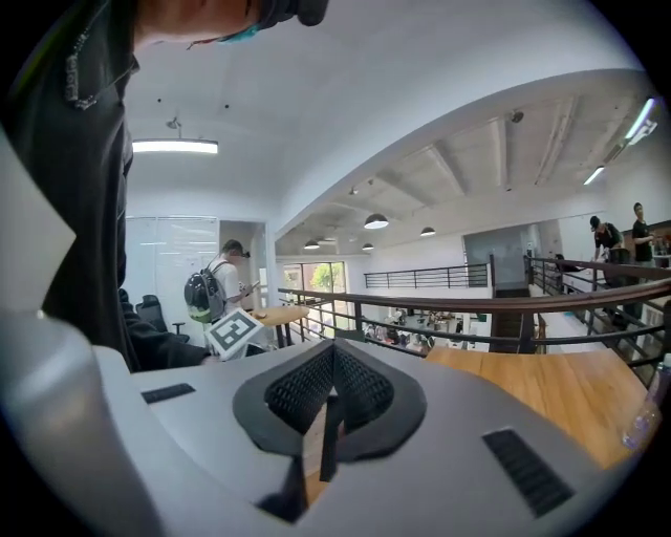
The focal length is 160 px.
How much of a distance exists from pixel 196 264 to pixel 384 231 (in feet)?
23.100

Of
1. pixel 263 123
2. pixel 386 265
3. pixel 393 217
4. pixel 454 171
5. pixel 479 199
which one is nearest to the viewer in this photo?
pixel 263 123

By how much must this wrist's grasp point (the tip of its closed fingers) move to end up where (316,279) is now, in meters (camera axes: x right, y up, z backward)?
(-0.931, -0.686, -7.022)

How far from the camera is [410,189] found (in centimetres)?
437.1

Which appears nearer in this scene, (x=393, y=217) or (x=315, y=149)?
(x=315, y=149)

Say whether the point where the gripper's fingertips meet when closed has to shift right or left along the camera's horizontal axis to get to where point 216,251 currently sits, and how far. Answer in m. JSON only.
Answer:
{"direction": "left", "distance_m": 2.039}

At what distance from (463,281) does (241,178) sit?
7.454m

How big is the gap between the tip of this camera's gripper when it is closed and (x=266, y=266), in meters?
3.060

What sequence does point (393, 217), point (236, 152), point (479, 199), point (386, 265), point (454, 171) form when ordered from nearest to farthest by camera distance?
point (236, 152) < point (454, 171) < point (479, 199) < point (393, 217) < point (386, 265)

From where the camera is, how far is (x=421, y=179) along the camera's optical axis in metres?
3.909

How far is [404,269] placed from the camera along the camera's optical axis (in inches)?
264.04

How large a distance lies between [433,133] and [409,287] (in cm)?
655.0

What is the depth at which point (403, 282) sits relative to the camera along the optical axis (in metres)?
6.760

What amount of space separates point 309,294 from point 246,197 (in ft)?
7.357

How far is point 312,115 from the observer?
183.7cm

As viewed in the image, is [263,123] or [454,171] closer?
[263,123]

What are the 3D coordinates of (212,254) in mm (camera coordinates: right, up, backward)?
(-2101, 150, -2279)

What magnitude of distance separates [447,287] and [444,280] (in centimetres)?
31.4

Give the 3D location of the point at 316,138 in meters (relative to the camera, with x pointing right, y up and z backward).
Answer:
(-0.290, 1.748, -1.889)

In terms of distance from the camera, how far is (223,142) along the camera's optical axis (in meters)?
2.008

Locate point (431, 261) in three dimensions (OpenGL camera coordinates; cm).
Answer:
(382.1, 6.2, -585.7)

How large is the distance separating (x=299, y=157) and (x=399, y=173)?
8.895 ft

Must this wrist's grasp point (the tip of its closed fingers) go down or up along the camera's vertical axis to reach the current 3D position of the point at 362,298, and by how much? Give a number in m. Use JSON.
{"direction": "down", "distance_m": 0.265}

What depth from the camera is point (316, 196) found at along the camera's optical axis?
182.6cm

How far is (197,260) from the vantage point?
6.977ft

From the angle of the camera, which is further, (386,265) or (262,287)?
(386,265)

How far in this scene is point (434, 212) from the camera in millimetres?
5544
